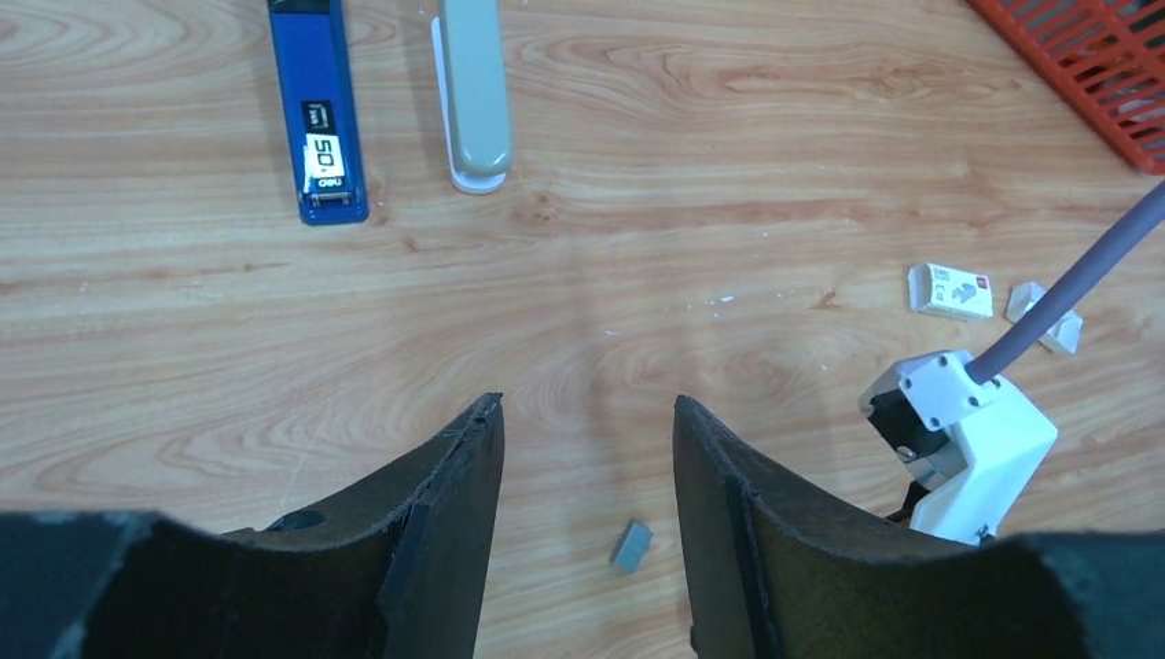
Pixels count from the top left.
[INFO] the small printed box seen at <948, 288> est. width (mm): 33
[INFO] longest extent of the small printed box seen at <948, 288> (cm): 5.9
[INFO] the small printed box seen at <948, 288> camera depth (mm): 398
